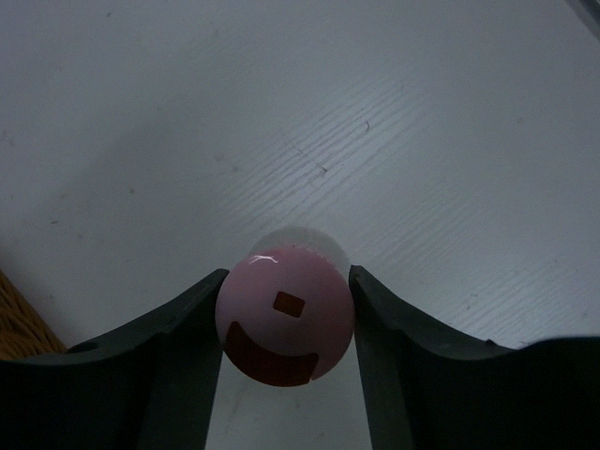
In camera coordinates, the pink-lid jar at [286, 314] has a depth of five inches.
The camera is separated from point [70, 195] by nine inches.
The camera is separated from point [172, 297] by nine inches.
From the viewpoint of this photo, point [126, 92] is nine inches away.
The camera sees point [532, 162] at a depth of nine inches.
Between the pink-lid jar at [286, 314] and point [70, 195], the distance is eight inches.
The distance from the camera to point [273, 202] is nine inches.
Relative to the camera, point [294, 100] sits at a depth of nine inches.
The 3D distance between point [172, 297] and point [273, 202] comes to three inches.
